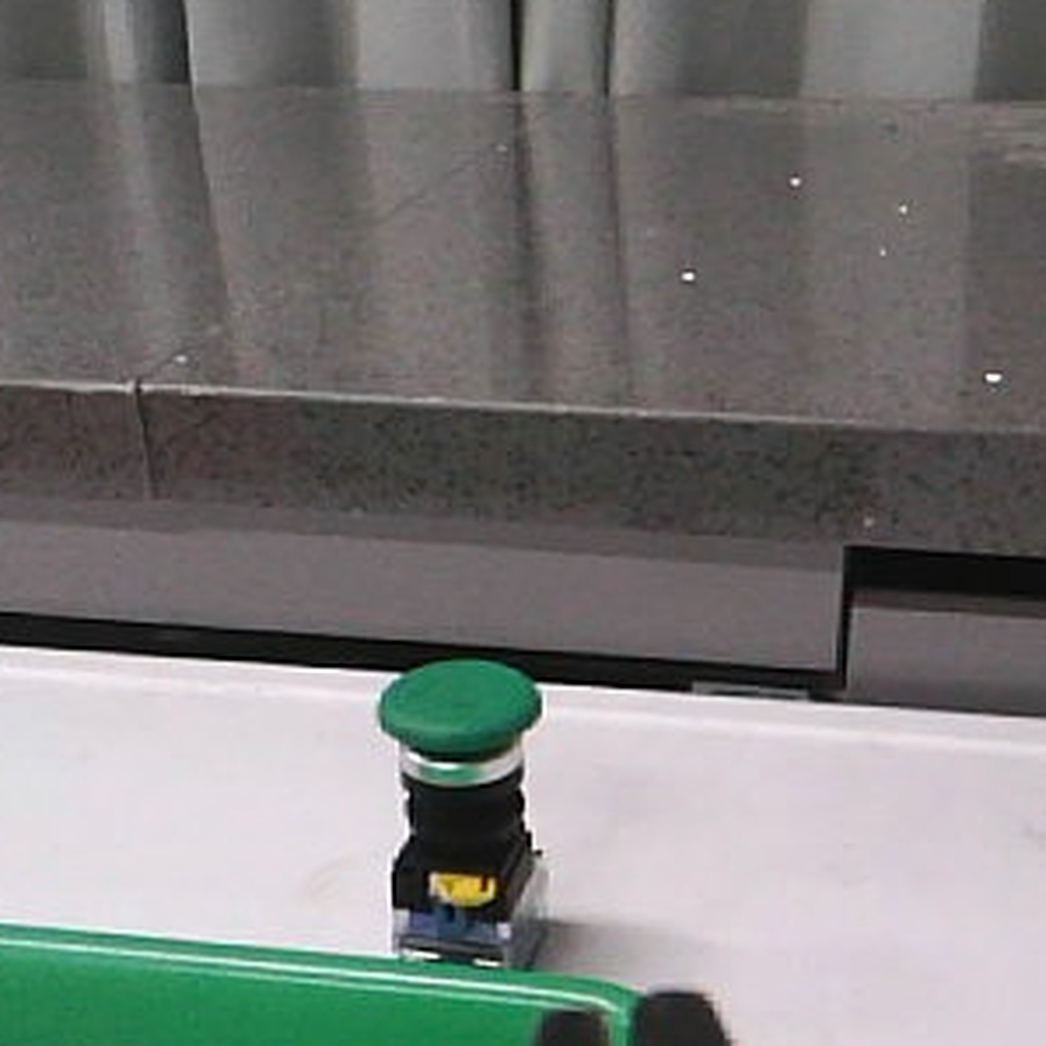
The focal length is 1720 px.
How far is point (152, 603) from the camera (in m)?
0.593
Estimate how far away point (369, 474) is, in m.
0.539
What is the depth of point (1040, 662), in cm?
54.4
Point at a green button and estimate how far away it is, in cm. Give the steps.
Location: (460, 711)
Edges: (379, 708), (540, 708)
Size in pixels = 540 - 379 = 161 px
True size ≈ 3.7 cm
Depth = focal length · true size / size in pixels = 1720 · 3.7 / 161 = 39.5 cm
